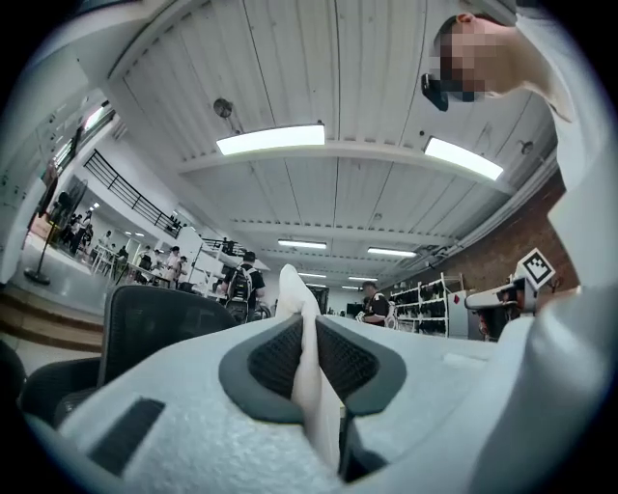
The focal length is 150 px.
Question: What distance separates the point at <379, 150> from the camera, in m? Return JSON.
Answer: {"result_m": 1.33}

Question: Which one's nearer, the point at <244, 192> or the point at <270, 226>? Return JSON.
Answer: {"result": "point at <244, 192>"}

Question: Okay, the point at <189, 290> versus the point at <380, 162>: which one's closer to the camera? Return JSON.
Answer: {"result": "point at <380, 162>"}

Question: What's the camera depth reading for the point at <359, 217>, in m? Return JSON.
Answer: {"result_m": 2.73}

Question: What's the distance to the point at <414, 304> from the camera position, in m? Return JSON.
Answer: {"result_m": 3.38}

